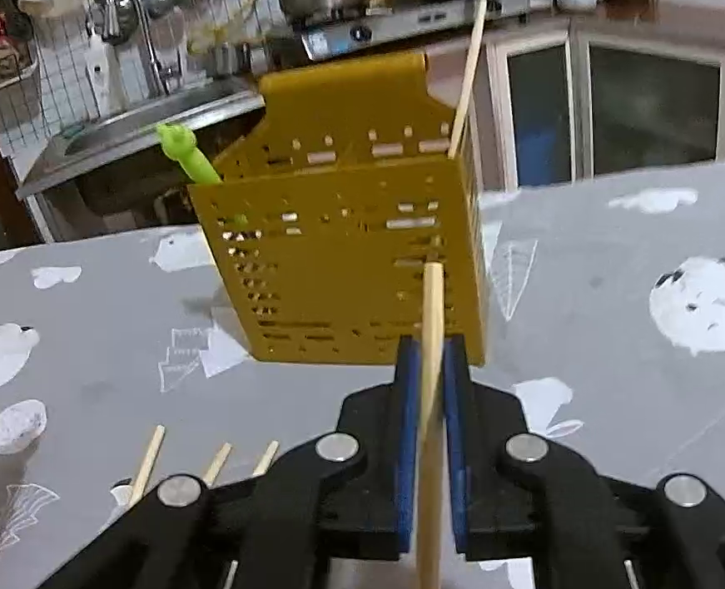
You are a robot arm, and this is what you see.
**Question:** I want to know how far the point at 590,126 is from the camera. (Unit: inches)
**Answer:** 56.2 in

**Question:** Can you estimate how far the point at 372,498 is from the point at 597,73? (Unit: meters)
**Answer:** 1.580 m

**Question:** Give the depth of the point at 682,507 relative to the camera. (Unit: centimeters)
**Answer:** 5.6 cm

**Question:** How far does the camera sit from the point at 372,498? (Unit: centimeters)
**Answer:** 7.1 cm

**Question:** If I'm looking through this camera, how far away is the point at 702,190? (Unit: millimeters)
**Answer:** 372 mm

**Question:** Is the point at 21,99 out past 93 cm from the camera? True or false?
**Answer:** true

